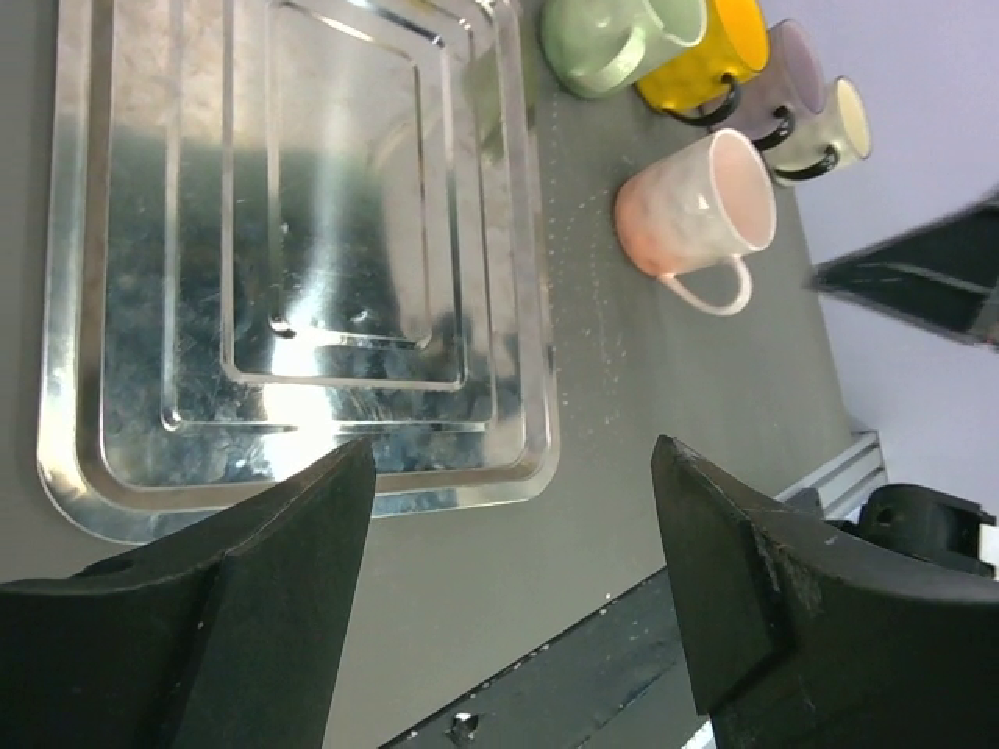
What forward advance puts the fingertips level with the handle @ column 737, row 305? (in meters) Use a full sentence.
The forward offset of the handle @ column 737, row 305 from the gripper's fingertips along the tool axis is 0.293 m.
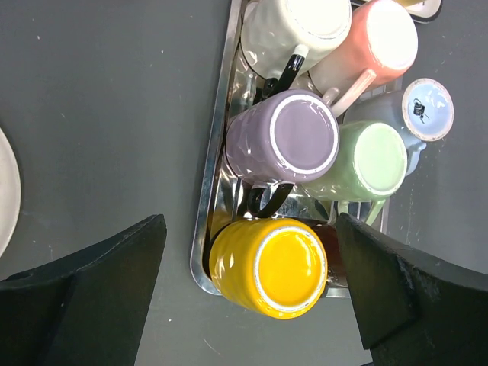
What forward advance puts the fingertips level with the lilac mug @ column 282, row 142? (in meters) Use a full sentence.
The forward offset of the lilac mug @ column 282, row 142 from the gripper's fingertips along the tool axis is 0.107 m.
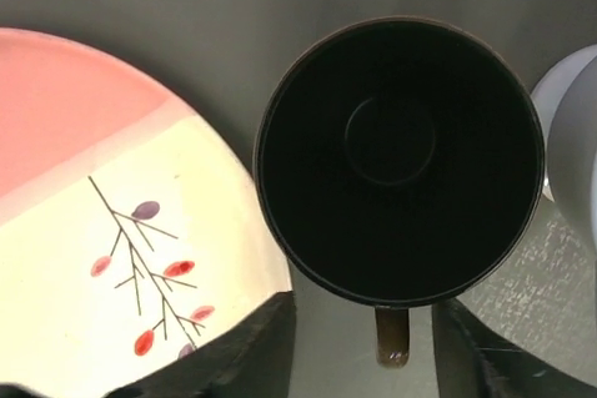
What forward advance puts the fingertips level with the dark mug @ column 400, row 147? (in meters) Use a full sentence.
The forward offset of the dark mug @ column 400, row 147 from the gripper's fingertips along the tool axis is 0.061 m.
